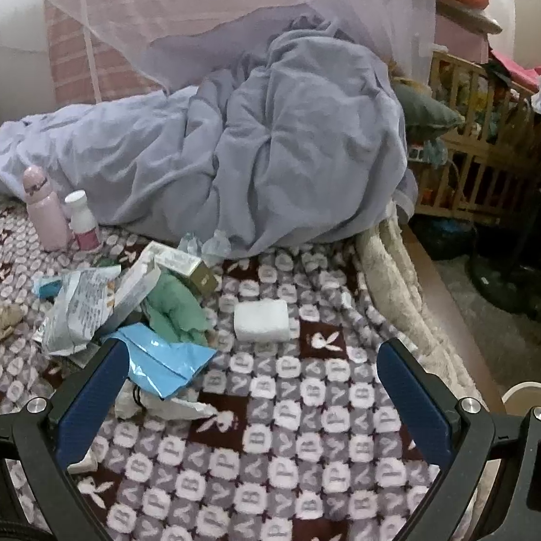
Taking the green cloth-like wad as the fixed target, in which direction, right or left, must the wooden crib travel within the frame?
left
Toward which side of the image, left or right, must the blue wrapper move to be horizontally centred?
right
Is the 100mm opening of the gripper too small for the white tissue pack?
no
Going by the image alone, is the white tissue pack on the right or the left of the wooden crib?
left
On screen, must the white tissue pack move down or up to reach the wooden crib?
up
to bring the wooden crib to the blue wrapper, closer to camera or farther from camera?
closer
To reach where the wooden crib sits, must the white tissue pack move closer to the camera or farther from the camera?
farther
